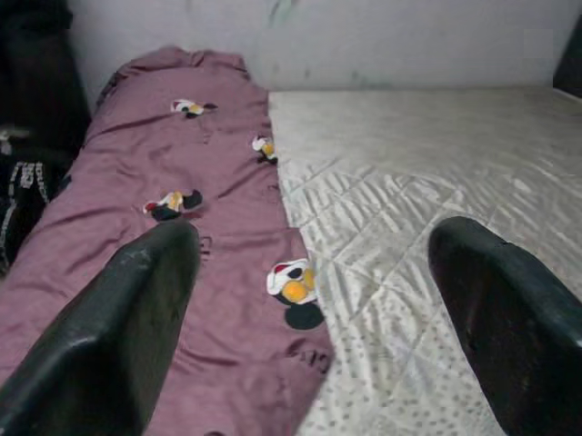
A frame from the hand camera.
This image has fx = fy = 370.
From where this photo was taken, how far away is the blanket at (x=181, y=181)?
Answer: 782mm.
Which object, the spot at pixel (x=332, y=294) or the spot at pixel (x=265, y=106), has more distance to the camera?
Answer: The spot at pixel (x=265, y=106).
The spot at pixel (x=385, y=141) vs the spot at pixel (x=393, y=253): is the first one nearer the camera?
Answer: No.
Which is more close to camera, the spot at pixel (x=439, y=367) or the spot at pixel (x=395, y=138)?
Answer: The spot at pixel (x=439, y=367).
how far is the blanket at (x=181, y=181) from the spot at pixel (x=265, y=106) in real life
Answer: 472mm.
Estimate the camera's range to the spot at pixel (x=4, y=230).
Answer: 977mm.
